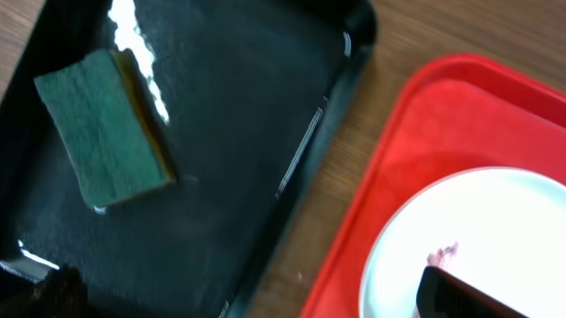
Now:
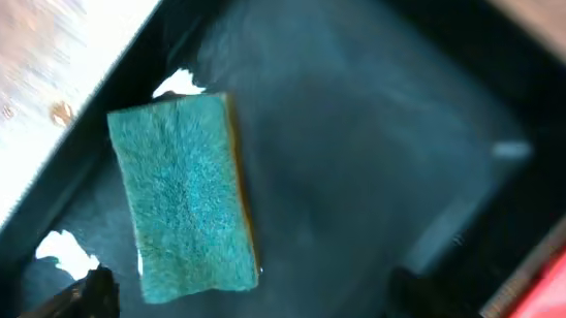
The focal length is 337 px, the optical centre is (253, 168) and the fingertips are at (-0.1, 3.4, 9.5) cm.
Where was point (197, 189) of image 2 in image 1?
[109, 121]
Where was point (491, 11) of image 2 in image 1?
out of view
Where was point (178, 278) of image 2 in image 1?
[107, 185]
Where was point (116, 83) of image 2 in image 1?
[32, 55]
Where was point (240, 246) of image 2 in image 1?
[146, 153]
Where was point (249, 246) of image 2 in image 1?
[153, 152]
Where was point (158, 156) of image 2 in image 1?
[76, 102]
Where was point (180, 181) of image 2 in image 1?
[96, 117]
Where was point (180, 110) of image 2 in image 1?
[84, 68]
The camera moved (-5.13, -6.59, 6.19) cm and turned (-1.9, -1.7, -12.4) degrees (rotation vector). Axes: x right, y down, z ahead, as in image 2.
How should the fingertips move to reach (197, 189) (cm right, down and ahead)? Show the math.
In image 1: (109, 121)
Lens distortion: small
With the camera's turn undone = (109, 121) rotated by (1.9, 1.7, 12.4) degrees = (134, 82)
Disparity in y = 82 - 189 = -107 px
Pixels from centre = 82 - 168 = -86 px
Depth = (focal length × move down - pixels from centre × move ahead) / disparity = (337 × (-6.59) - (-86) × 6.19) / (-107) = (-2220.83 - (-532.34)) / (-107) = -1688.49 / (-107) = 15.8 cm
Right of the camera = (x - centre x) × depth / focal length = (197 - 253) × 15.8 / 337 = -2.6 cm
Down from the camera = (y - centre y) × depth / focal length = (189 - 168) × 15.8 / 337 = 1.0 cm
Offset = (right, down, depth) - fingertips = (-2.6, 1.0, 15.8) - (-0.1, 3.4, 9.5) = (-2.5, -2.4, 6.3) cm
Between the fingers? no
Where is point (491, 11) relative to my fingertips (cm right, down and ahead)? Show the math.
In image 1: out of view, so can't triangulate
Estimated depth ≈ 13.6 cm
Right of the camera = (x - centre x) × depth / focal length = (491 - 253) × 13.6 / 337 = 9.6 cm
Down from the camera = (y - centre y) × depth / focal length = (11 - 168) × 13.6 / 337 = -6.3 cm
Offset = (right, down, depth) - fingertips = (9.6, -6.3, 13.6) - (-0.1, 3.4, 9.5) = (9.7, -9.7, 4.1) cm
Between the fingers? no
